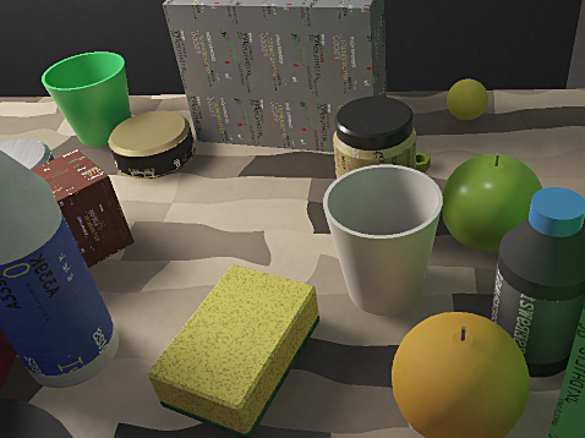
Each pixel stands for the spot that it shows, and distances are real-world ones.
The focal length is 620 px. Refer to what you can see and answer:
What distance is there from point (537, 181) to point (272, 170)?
265 millimetres

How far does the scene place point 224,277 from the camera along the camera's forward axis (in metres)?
0.468

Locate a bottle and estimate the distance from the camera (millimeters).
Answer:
(545,279), 355 millimeters

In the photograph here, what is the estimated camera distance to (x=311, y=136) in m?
0.639

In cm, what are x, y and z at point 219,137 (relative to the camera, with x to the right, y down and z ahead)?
(-7.9, -8.8, 67.9)

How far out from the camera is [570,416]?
0.952 feet

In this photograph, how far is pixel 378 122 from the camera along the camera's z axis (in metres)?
0.476

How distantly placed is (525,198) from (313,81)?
238 millimetres

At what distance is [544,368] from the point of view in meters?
0.403

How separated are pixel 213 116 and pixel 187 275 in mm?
206

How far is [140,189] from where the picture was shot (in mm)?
635

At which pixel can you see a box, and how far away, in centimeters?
(277, 58), 59.3 centimeters

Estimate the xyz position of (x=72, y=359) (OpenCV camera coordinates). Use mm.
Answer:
(-153, 98, 438)

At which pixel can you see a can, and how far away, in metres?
(152, 144), 0.630 metres

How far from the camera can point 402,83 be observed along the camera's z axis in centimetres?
100.5

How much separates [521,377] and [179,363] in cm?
21.4

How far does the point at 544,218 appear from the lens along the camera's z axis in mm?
345
